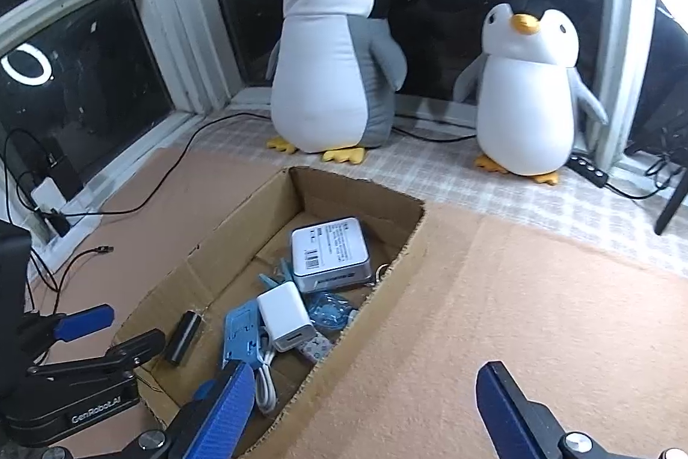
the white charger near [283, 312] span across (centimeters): 3.5
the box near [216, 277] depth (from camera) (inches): 13.6
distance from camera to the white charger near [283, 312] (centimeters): 28.7
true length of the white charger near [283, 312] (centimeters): 5.1
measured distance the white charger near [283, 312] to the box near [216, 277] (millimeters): 102
